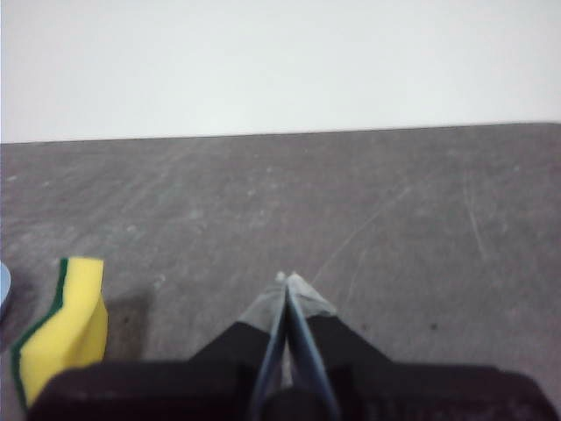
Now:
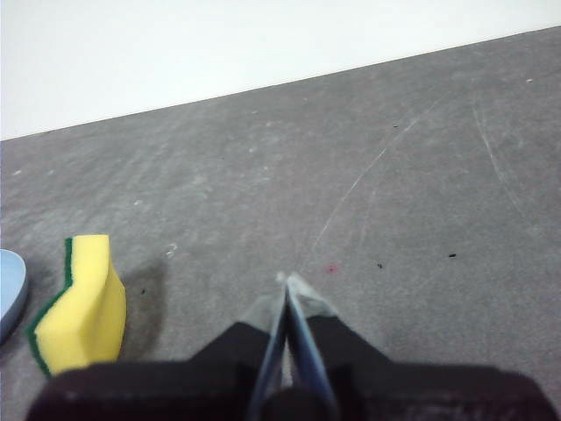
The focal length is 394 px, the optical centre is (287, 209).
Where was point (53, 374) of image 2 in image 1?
[28, 395]
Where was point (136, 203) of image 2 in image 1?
[129, 228]
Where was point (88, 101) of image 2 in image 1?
[95, 119]
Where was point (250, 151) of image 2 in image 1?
[248, 193]
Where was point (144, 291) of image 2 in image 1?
[127, 320]
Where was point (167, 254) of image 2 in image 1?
[155, 286]
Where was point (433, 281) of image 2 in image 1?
[413, 351]
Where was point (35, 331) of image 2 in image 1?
[20, 351]
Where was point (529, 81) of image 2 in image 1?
[516, 169]
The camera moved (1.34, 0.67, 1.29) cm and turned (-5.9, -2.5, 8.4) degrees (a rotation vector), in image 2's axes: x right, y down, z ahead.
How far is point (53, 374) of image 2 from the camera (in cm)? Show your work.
In image 1: (28, 395)
Lens distortion: small
With the camera's turn undone = (28, 395) rotated by (5.9, 2.5, -8.4) degrees = (87, 375)
Disparity in x = 87 - 53 = 34 px
Pixels from centre = 87 - 287 = -200 px
Depth = (focal length · move right - pixels from centre · move ahead) / disparity = (394 · 1.34 - (-200) · 1.29) / 34 = (527.96 - (-258)) / 34 = 785.96 / 34 = 23.1 cm
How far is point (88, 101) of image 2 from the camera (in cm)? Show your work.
In image 1: (95, 119)
Lens distortion: small
With the camera's turn undone = (95, 119) rotated by (5.9, 2.5, -8.4) degrees = (97, 106)
Disparity in x = 97 - 88 = 9 px, too small to triangulate
Depth by eye ≈ 77.0 cm
